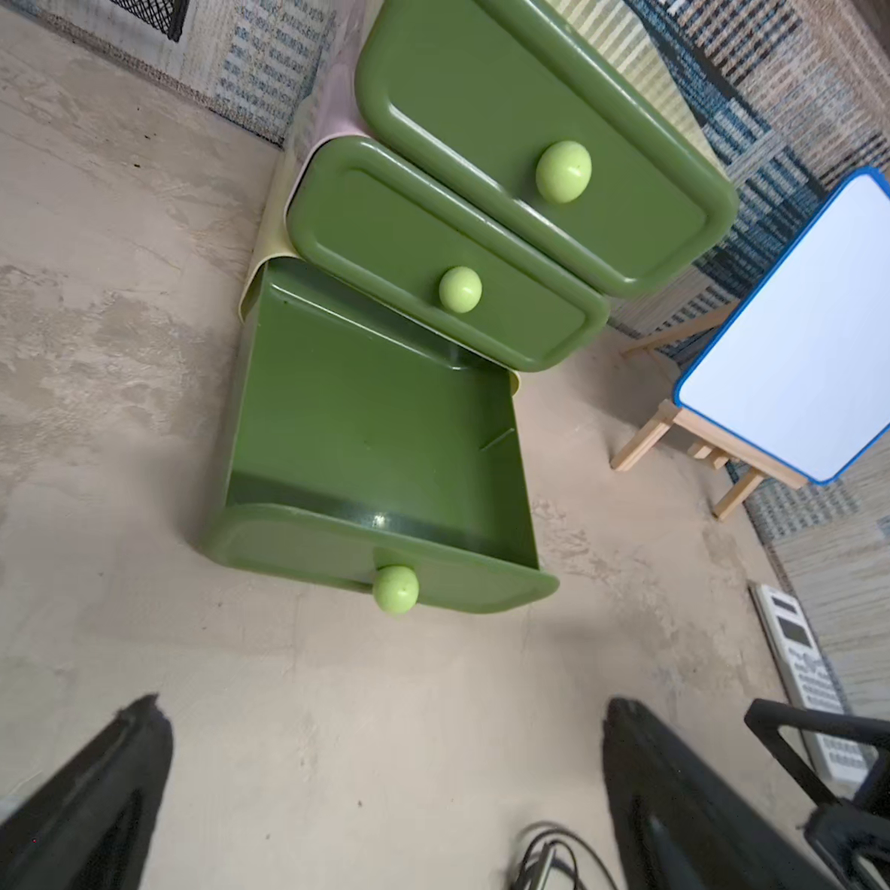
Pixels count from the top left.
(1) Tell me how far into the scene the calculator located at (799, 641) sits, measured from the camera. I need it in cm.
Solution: About 52.7 cm from the camera.
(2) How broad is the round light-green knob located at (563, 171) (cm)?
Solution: I'd say 2.3 cm.
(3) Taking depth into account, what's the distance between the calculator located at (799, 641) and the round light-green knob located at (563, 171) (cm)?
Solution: About 56.3 cm apart.
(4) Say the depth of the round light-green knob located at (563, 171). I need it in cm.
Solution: Looks like 21.5 cm.
